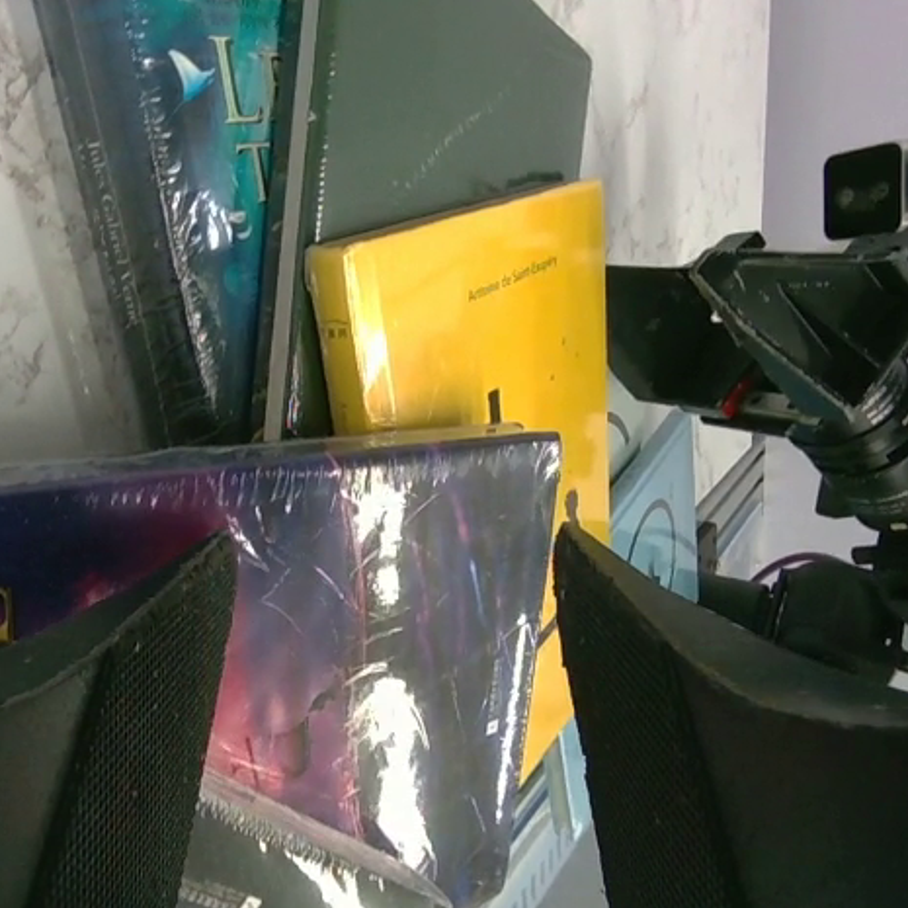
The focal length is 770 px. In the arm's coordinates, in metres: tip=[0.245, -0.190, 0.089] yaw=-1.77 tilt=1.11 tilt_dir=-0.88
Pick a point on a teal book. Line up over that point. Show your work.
Teal book: at (163, 63)
Going straight down, the gripper lands at: (306, 527)
Error right in the image ≈ -0.010 m
Error up in the image ≈ 0.099 m
Image right, in the arm's axes = (cos(yaw), sin(yaw)) = (cos(-1.77), sin(-1.77)) = (-0.198, -0.980)
Image up, in the arm's axes = (-sin(yaw), cos(yaw)) = (0.980, -0.198)
Move = error right × image right + error up × image up = -0.010 × (-0.198, -0.980) + 0.099 × (0.980, -0.198) = (0.099, -0.010) m
New position = tip + move = (0.245, -0.190) + (0.099, -0.010) = (0.344, -0.200) m
Length of the move = √(0.099² + (-0.010)²) = 0.100 m
Already lined up (within 0.02 m)? 0.100 ≥ 0.02, so no
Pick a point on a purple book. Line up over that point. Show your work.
Purple book: at (393, 551)
Going straight down, the gripper lands at: (306, 527)
Error right in the image ≈ 0.025 m
Error up in the image ≈ -0.009 m
Image right, in the arm's axes = (cos(yaw), sin(yaw)) = (cos(-1.77), sin(-1.77)) = (-0.198, -0.980)
Image up, in the arm's axes = (-sin(yaw), cos(yaw)) = (0.980, -0.198)
Move = error right × image right + error up × image up = 0.025 × (-0.198, -0.980) + (-0.009) × (0.980, -0.198) = (-0.014, -0.023) m
New position = tip + move = (0.245, -0.190) + (-0.014, -0.023) = (0.231, -0.213) m
Length of the move = √((-0.014)² + (-0.023)²) = 0.027 m
Already lined up (within 0.02 m)? 0.027 ≥ 0.02, so no
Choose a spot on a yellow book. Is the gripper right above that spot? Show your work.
Yellow book: at (461, 317)
Going straight down, the gripper lands at: (306, 527)
Error right in the image ≈ 0.068 m
Error up in the image ≈ 0.047 m
Image right, in the arm's axes = (cos(yaw), sin(yaw)) = (cos(-1.77), sin(-1.77)) = (-0.198, -0.980)
Image up, in the arm's axes = (-sin(yaw), cos(yaw)) = (0.980, -0.198)
Move = error right × image right + error up × image up = 0.068 × (-0.198, -0.980) + 0.047 × (0.980, -0.198) = (0.033, -0.076) m
New position = tip + move = (0.245, -0.190) + (0.033, -0.076) = (0.278, -0.266) m
Length of the move = √(0.033² + (-0.076)²) = 0.083 m
Lined up (within 0.02 m)? 0.083 ≥ 0.02, so no
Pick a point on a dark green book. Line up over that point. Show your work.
Dark green book: at (436, 92)
Going straight down, the gripper lands at: (306, 527)
Error right in the image ≈ 0.068 m
Error up in the image ≈ 0.111 m
Image right, in the arm's axes = (cos(yaw), sin(yaw)) = (cos(-1.77), sin(-1.77)) = (-0.198, -0.980)
Image up, in the arm's axes = (-sin(yaw), cos(yaw)) = (0.980, -0.198)
Move = error right × image right + error up × image up = 0.068 × (-0.198, -0.980) + 0.111 × (0.980, -0.198) = (0.095, -0.089) m
New position = tip + move = (0.245, -0.190) + (0.095, -0.089) = (0.340, -0.279) m
Length of the move = √(0.095² + (-0.089)²) = 0.130 m
Already lined up (within 0.02 m)? 0.130 ≥ 0.02, so no
